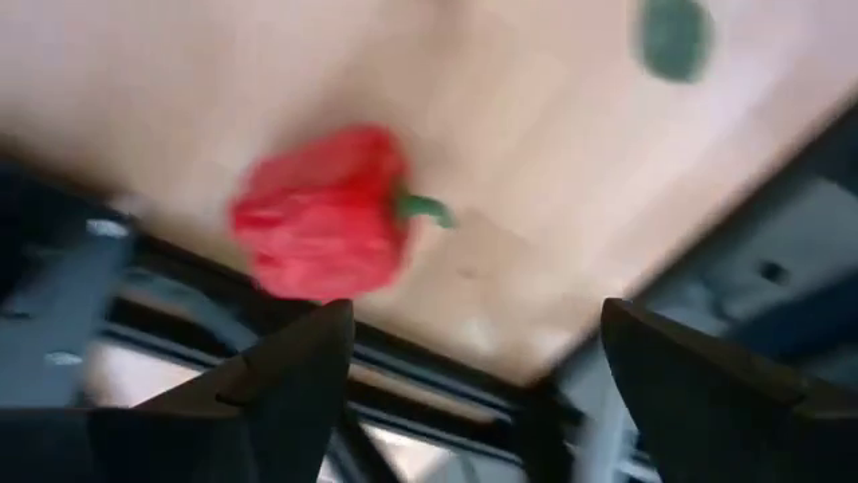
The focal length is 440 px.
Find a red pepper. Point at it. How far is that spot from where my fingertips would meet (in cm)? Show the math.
Where the fingertips would meet: pixel (473, 321), depth: about 11.0 cm
Red pepper: pixel (323, 208), depth: about 18.3 cm
Forward = object depth - fingertip depth = 18.3 - 11.0 = 7.3 cm
Right of the fingertips: about -5.6 cm
Down from the fingertips: about -3.5 cm
Distance = sqrt(forward^2 + right^2 + down^2) = sqrt(7.3^2 + (-5.6)^2 + (-3.5)^2) = 9.8 cm
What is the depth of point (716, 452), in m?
0.07
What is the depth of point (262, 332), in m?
0.28
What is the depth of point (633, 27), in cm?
20.7
